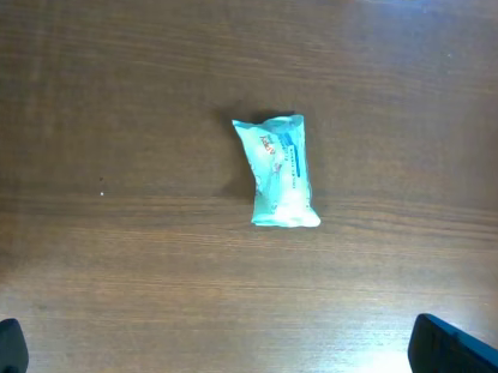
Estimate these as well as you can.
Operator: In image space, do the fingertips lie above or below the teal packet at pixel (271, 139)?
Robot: Below
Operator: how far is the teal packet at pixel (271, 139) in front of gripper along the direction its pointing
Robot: About 31.6 centimeters
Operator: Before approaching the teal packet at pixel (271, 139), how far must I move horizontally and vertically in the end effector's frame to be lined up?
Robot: Right: 5.1 centimeters / down: 4.7 centimeters
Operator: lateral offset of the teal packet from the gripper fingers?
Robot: Right: 5.1 centimeters
